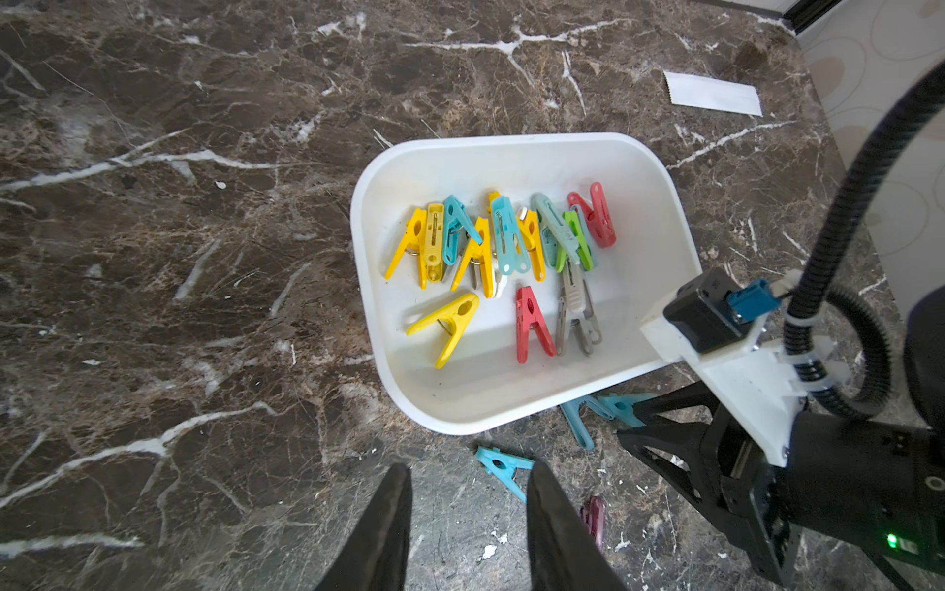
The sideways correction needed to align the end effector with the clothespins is 3.1cm right.
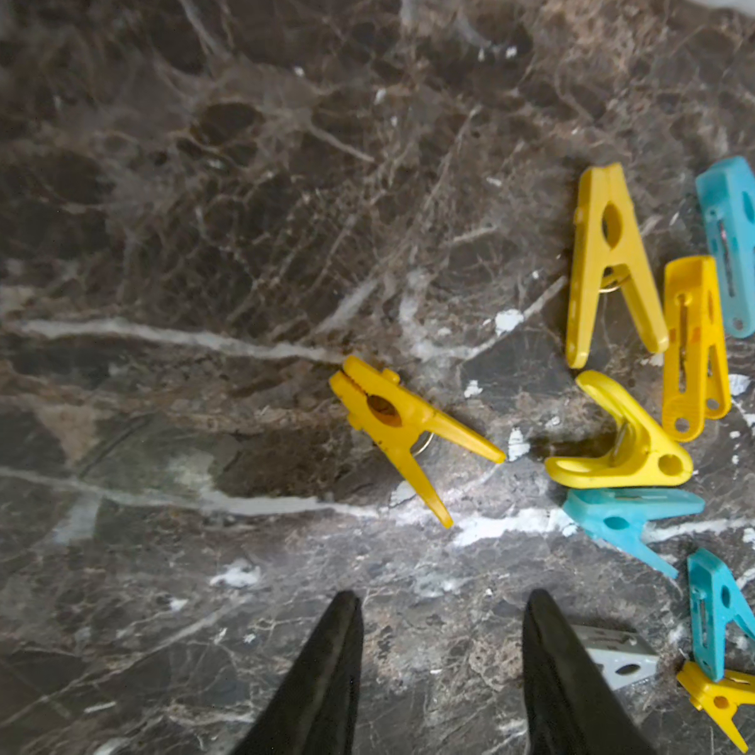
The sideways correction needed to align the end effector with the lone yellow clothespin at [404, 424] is 1.0cm left.
